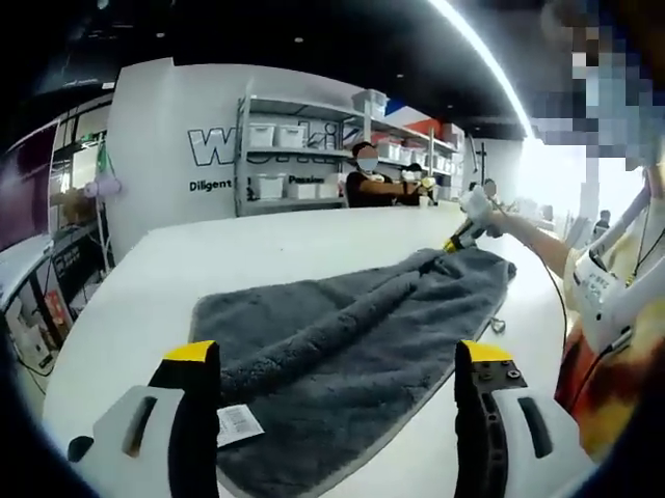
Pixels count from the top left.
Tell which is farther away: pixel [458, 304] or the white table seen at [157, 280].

The white table seen at [157, 280].

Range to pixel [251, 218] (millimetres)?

About 987 millimetres.

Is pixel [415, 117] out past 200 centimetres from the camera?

Yes.

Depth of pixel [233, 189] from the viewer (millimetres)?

About 2409 millimetres.

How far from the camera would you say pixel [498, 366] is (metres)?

About 0.07 metres.

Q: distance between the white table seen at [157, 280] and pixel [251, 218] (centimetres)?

About 68 centimetres.

